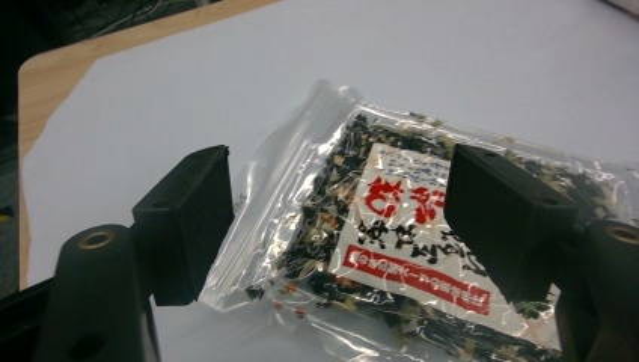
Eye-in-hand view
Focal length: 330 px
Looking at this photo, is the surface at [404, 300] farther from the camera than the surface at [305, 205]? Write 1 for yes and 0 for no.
0
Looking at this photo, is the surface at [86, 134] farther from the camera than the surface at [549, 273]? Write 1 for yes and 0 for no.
1
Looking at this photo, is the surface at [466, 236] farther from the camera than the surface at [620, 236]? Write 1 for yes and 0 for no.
1
